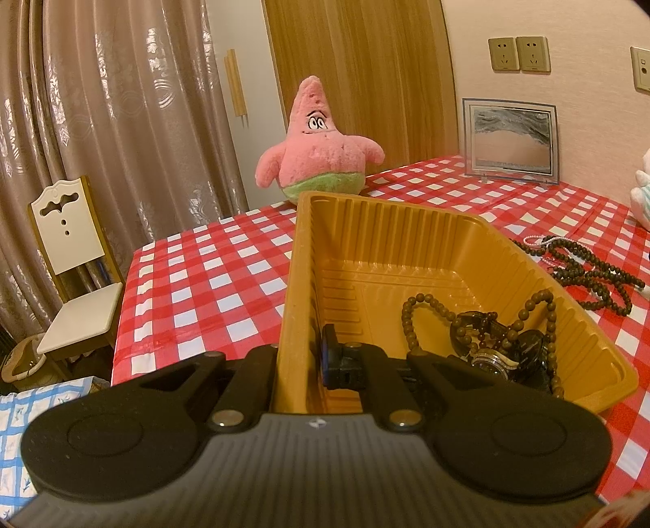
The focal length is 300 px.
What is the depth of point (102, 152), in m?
1.068
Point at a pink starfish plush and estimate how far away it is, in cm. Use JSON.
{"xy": [317, 158], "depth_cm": 49.5}
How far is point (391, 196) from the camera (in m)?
0.560
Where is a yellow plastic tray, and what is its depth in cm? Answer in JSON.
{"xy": [362, 255], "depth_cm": 32.1}
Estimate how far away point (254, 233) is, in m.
0.505
